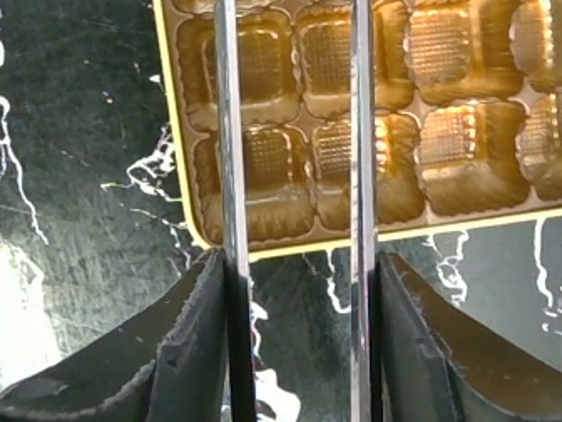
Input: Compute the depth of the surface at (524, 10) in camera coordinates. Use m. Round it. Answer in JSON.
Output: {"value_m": 0.27}
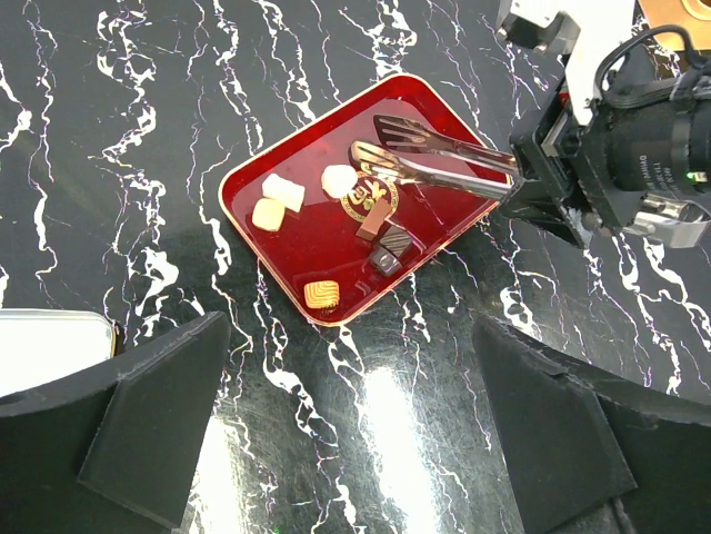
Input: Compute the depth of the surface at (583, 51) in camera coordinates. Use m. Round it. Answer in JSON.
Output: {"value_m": 0.20}
